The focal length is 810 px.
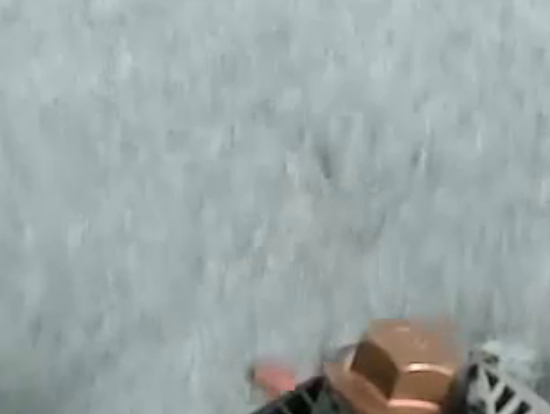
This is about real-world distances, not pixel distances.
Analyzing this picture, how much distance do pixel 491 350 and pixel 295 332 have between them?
0.246ft

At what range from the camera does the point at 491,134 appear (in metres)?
0.326

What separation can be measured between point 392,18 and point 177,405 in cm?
18.3

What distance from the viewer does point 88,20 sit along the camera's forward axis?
37.2 cm

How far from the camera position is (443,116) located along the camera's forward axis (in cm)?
33.2

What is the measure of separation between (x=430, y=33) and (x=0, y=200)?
19.0cm

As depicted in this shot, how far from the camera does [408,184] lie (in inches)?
12.75

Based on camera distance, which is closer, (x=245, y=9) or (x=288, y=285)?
(x=288, y=285)

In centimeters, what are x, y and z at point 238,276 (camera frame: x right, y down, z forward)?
(-1.4, 2.7, 32.1)

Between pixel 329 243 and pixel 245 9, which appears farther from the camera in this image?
pixel 245 9

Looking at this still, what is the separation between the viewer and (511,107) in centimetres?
32.9

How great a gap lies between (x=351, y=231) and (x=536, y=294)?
3.01 inches

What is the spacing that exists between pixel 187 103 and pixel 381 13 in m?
0.091

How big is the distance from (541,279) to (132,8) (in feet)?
0.688

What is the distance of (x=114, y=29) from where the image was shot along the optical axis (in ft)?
1.209

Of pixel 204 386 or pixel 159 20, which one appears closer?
pixel 204 386

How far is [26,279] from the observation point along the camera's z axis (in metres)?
0.334

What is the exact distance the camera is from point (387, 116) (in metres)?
0.336

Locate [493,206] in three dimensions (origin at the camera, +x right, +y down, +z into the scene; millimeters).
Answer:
(86, -1, 315)

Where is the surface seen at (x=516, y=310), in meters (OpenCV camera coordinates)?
(0.092, 0.039, 0.298)

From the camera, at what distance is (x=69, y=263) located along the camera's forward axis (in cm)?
33.4
